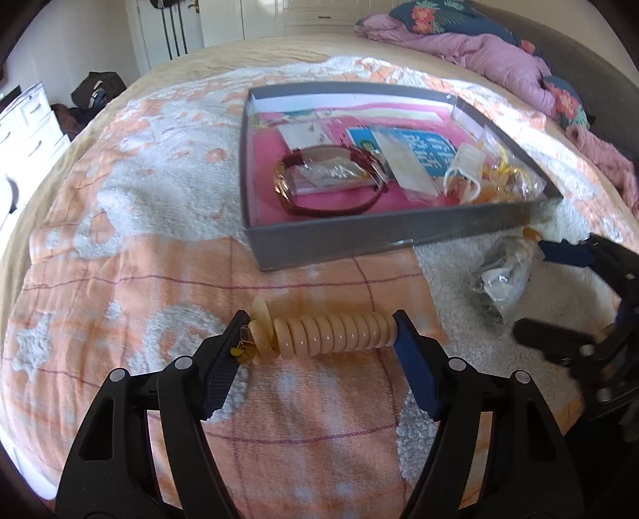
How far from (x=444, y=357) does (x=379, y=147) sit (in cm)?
15.9

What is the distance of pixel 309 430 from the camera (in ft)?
0.300

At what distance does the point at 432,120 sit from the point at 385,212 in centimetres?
25.7

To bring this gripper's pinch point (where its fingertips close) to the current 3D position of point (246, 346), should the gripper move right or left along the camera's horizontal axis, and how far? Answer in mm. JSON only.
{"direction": "left", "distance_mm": 30}

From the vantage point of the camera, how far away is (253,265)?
14.3 centimetres

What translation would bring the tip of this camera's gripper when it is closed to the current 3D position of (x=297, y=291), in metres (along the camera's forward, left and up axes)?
(0.003, 0.012, 0.015)

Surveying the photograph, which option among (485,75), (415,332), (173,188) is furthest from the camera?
(485,75)

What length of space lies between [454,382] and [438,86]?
485 mm

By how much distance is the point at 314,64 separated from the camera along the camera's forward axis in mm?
428

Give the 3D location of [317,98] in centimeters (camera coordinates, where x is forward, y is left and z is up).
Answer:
(26.1, 0.2, 19.3)

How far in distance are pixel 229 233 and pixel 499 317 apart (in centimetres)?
18.2

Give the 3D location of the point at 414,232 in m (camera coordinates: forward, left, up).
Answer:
(0.141, -0.058, 0.014)

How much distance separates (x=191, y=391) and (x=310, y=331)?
0.172 feet

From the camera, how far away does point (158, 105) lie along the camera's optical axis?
31.8cm

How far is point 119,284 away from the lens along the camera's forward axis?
13.1 centimetres

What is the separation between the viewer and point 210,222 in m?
0.163

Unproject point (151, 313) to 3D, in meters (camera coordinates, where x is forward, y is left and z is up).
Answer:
(0.115, 0.096, -0.034)

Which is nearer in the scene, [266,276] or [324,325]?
[324,325]

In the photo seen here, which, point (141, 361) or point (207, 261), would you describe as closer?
point (141, 361)

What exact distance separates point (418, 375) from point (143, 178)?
0.275 m

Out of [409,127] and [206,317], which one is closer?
[206,317]

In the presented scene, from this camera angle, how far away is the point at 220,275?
0.136m

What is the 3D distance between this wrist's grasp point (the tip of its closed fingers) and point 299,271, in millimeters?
30

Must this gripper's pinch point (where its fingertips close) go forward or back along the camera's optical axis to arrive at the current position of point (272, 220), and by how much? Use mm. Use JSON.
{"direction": "forward", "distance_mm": 32}

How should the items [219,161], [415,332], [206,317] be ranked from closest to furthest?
[415,332] → [206,317] → [219,161]

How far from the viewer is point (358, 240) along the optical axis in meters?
0.136

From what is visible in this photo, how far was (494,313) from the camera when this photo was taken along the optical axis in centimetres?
11.7
